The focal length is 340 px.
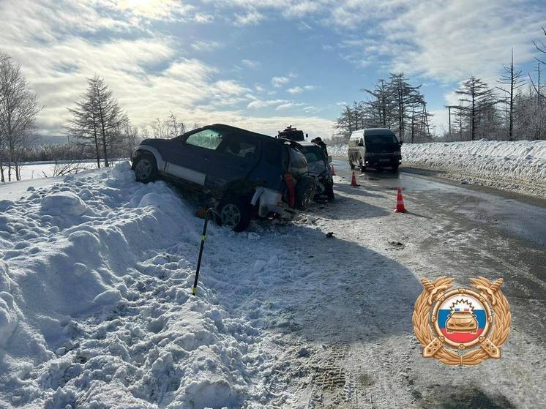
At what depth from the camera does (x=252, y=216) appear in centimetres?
764

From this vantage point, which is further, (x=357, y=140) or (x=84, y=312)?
(x=357, y=140)

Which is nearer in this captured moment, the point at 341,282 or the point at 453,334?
the point at 453,334

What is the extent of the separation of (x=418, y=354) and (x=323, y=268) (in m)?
2.52

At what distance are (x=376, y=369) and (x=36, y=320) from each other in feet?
10.9

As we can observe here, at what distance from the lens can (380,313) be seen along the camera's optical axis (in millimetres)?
4254

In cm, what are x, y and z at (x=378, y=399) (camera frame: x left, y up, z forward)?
(-88, -164, 287)

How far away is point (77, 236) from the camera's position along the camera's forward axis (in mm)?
4547

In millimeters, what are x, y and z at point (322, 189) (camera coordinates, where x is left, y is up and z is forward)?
(-1721, 535, 11844)

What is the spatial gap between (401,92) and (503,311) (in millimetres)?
57597

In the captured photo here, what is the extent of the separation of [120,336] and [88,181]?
5.54 m

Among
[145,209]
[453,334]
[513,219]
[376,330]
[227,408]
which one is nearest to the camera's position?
[227,408]

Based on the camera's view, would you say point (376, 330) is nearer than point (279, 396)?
No

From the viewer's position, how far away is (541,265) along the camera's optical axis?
215 inches

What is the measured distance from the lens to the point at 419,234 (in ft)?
24.8

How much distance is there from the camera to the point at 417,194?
42.0 feet

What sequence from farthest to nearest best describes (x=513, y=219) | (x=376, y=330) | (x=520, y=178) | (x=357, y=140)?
(x=357, y=140), (x=520, y=178), (x=513, y=219), (x=376, y=330)

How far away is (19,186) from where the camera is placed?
778 cm

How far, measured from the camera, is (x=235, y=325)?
3.99 m

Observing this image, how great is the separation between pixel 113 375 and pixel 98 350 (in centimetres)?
40

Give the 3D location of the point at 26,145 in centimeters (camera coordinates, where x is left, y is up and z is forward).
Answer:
(2852, 686, 3938)

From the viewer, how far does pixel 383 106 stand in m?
56.9

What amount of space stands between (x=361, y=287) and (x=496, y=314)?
180cm
